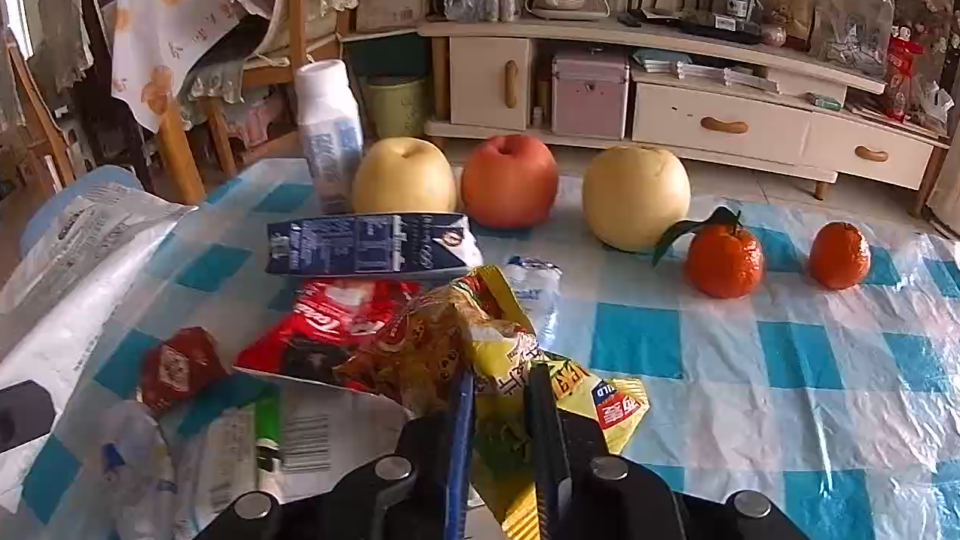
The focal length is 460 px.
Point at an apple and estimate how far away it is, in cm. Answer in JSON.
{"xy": [402, 173], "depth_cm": 31.1}
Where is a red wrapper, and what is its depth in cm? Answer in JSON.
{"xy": [334, 316], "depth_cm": 24.2}
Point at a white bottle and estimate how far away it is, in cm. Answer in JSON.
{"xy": [330, 126], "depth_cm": 32.1}
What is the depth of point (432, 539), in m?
0.064
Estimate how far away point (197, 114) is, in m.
1.283
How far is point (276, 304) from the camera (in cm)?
30.1
